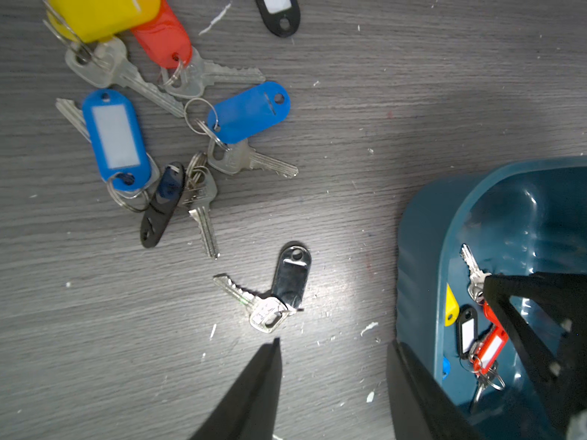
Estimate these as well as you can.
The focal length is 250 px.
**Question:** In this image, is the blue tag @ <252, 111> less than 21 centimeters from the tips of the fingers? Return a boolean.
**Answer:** true

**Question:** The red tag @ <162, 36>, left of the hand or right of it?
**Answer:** left

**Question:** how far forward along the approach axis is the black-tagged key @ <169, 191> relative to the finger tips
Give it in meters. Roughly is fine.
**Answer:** approximately 0.06 meters

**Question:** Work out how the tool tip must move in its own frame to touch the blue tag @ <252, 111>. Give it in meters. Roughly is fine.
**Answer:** left 0.04 meters, up 0.07 meters, forward 0.09 meters

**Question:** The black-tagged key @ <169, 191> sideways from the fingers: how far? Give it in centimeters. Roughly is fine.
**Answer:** left 8 centimeters

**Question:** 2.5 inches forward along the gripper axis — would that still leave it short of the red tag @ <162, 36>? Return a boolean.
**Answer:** true

